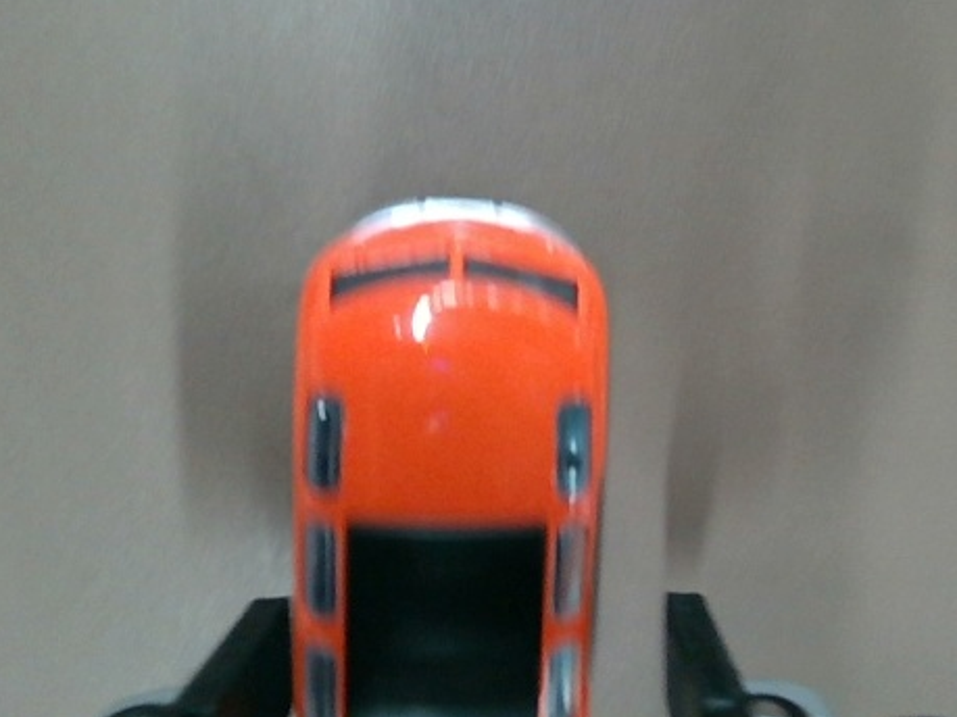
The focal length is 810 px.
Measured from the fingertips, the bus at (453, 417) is 2.6in away.
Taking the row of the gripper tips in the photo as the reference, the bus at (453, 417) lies above it.
